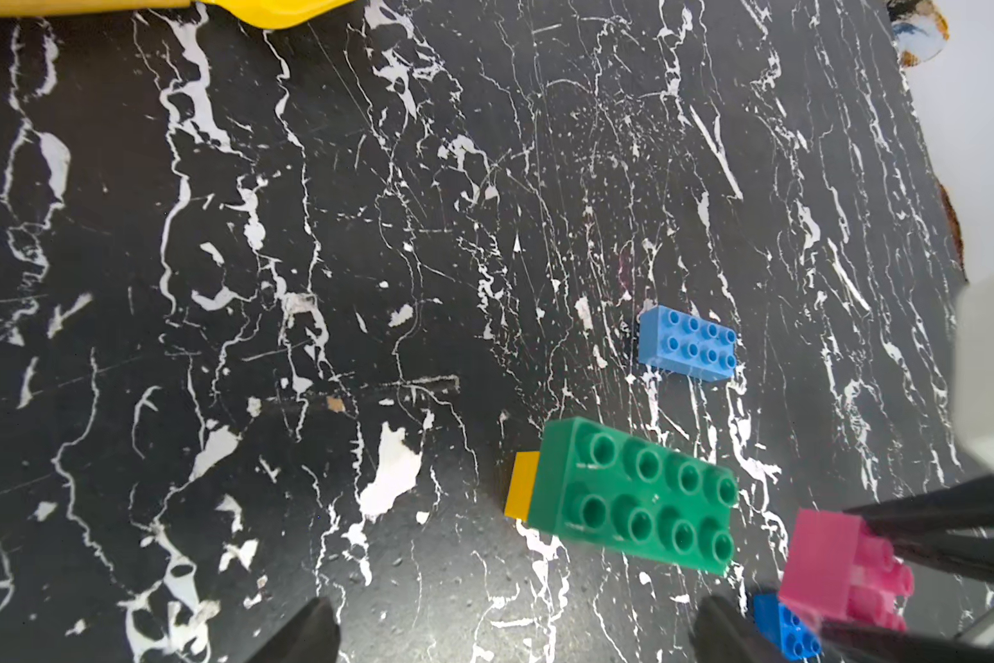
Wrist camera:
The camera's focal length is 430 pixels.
[request] Tell me the distance between the green brick at (630, 496) and the light blue block at (685, 344). Use metres. A rough figure will do.
[reply] 0.17 m
[request] How much length does the light blue block at (685, 344) have, in metres? A rough figure will do.
[reply] 0.07 m
[request] Work out how long the green brick is. Use metres. A rough figure will do.
[reply] 0.07 m
